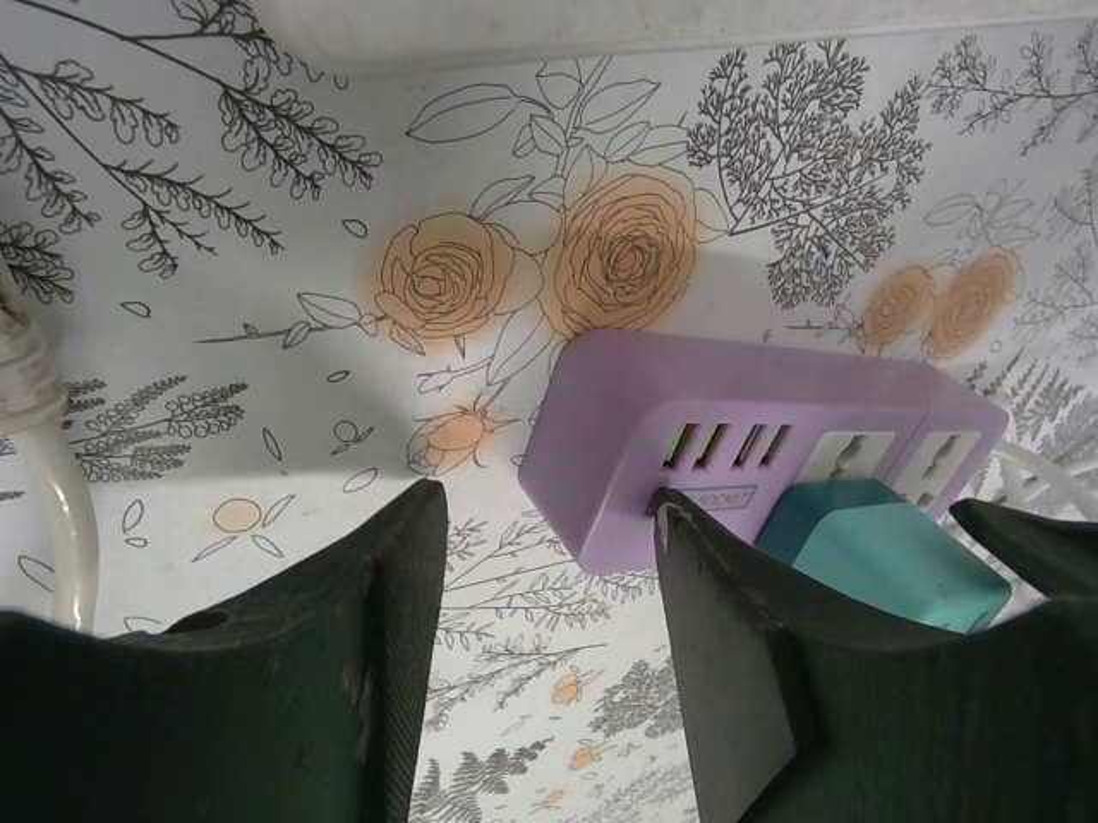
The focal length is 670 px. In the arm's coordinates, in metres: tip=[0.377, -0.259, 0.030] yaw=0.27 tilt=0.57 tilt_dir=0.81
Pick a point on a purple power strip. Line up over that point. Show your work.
Purple power strip: pixel (723, 420)
Spot straight below the gripper: (509, 450)
Gap right in the image ≈ 0.037 m
Gap up in the image ≈ 0.016 m
Image right, in the arm's axes = (cos(yaw), sin(yaw)) = (cos(0.27), sin(0.27)) = (0.964, 0.267)
Image up, in the arm's axes = (-sin(yaw), cos(yaw)) = (-0.267, 0.964)
Move = gap right × image right + gap up × image up = 0.037 × (0.964, 0.267) + 0.016 × (-0.267, 0.964) = (0.031, 0.025) m
Target = tip + move = (0.377, -0.259) + (0.031, 0.025) = (0.408, -0.234) m
Length of the move = √(0.031² + 0.025²) = 0.040 m
Lined up before the move (within 0.02 m)? 0.040 ≥ 0.02, so no
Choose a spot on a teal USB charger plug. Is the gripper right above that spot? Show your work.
Teal USB charger plug: pixel (848, 532)
Spot straight below the gripper: (509, 450)
Gap right in the image ≈ 0.065 m
Gap up in the image ≈ -0.014 m
Image right, in the arm's axes = (cos(yaw), sin(yaw)) = (cos(0.27), sin(0.27)) = (0.964, 0.267)
Image up, in the arm's axes = (-sin(yaw), cos(yaw)) = (-0.267, 0.964)
Move = gap right × image right + gap up × image up = 0.065 × (0.964, 0.267) + (-0.014) × (-0.267, 0.964) = (0.066, 0.004) m
Target = tip + move = (0.377, -0.259) + (0.066, 0.004) = (0.443, -0.255) m
Length of the move = √(0.066² + 0.004²) = 0.066 m
Lined up (within 0.02 m)? 0.066 ≥ 0.02, so no
